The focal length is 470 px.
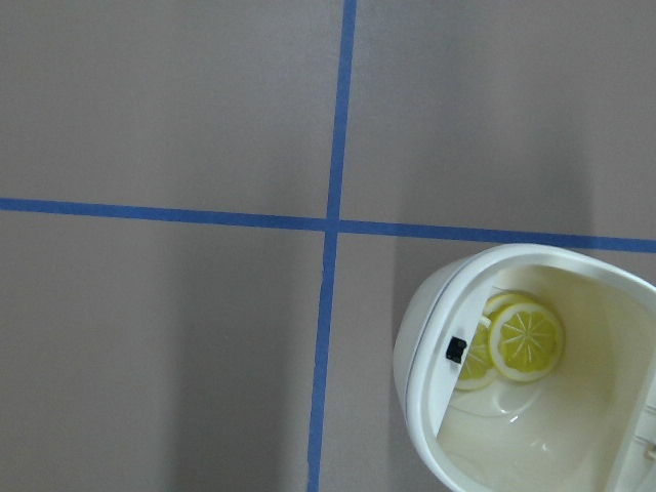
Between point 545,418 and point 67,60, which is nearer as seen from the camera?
point 545,418

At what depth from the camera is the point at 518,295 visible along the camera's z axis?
354mm

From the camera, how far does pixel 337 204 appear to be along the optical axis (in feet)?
1.225

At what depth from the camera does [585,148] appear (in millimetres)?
369

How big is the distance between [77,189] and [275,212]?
162 millimetres

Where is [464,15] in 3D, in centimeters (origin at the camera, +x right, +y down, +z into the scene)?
(11.0, -18.4, 37.9)

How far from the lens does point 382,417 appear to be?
1.192 ft

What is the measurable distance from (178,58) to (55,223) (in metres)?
0.167

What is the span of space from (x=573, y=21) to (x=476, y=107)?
0.105 meters

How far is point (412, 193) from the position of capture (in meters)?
0.372

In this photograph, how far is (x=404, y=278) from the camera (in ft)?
1.209

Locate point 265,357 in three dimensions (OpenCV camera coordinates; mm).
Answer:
(-49, 88, 369)

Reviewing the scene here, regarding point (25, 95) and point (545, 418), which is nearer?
point (545, 418)

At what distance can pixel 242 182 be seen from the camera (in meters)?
0.377

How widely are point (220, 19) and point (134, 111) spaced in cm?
10.2

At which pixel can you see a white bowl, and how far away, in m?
(431, 339), 0.232 m

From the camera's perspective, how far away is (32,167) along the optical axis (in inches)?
15.13
